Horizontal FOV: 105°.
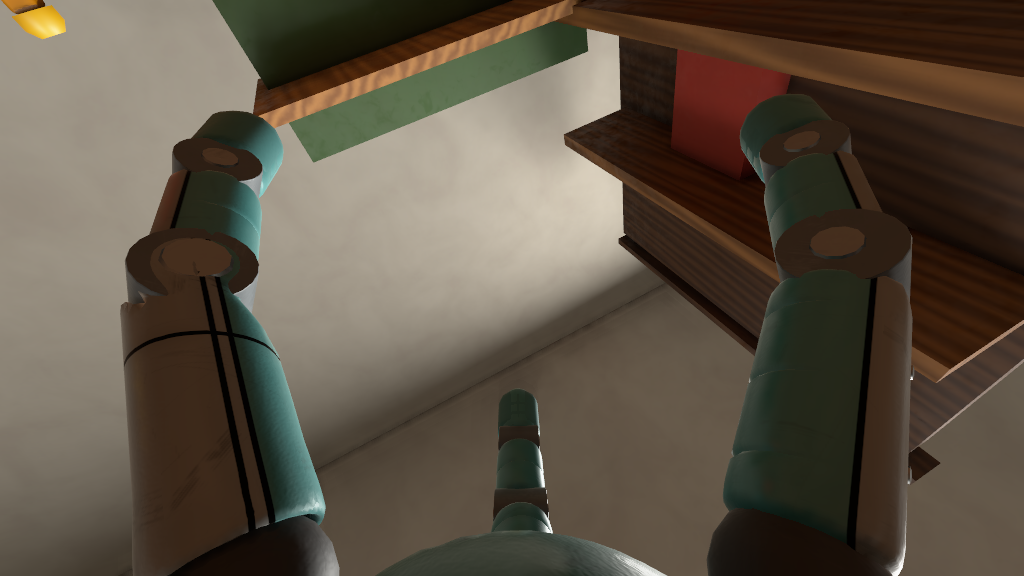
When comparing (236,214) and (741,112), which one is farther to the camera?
(741,112)

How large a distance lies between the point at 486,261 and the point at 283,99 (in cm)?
144.5

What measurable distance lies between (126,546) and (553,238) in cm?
308.6

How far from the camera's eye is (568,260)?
8.161 ft

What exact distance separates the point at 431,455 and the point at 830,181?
275.3 cm

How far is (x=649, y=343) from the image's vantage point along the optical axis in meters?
2.76

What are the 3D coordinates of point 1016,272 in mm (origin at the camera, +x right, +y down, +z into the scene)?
(863, -27, 678)

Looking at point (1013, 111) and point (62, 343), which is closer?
point (1013, 111)

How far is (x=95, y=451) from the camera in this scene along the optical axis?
1881 millimetres

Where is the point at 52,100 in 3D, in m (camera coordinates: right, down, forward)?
(-1.344, -0.548, 1.160)

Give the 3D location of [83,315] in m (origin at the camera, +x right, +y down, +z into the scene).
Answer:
(-1.645, 0.106, 1.522)

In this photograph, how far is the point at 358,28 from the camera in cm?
91.9

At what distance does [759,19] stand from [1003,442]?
106.40 inches

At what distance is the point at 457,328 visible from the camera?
242.5cm

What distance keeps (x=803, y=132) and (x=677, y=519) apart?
2405 millimetres

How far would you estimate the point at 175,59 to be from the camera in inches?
47.95

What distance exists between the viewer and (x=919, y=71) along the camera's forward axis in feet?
1.39

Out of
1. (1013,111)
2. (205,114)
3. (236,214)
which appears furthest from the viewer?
(205,114)

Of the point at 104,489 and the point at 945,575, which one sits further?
the point at 104,489

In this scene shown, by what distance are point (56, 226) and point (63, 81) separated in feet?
1.61

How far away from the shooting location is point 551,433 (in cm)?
246.6

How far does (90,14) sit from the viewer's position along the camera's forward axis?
3.593 feet

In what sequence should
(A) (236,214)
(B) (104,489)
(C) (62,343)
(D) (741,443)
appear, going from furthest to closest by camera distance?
(B) (104,489)
(C) (62,343)
(A) (236,214)
(D) (741,443)
